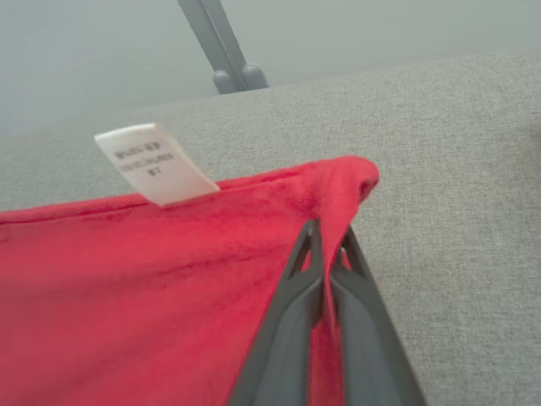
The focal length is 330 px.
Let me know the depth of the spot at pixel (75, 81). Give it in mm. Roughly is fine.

799

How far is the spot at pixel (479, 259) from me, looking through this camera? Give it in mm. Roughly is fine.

165

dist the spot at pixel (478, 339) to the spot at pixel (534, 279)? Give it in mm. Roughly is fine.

44

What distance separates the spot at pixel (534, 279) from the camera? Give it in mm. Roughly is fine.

150

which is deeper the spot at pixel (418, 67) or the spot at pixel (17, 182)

spot at pixel (17, 182)

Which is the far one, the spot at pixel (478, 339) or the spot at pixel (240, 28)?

spot at pixel (240, 28)

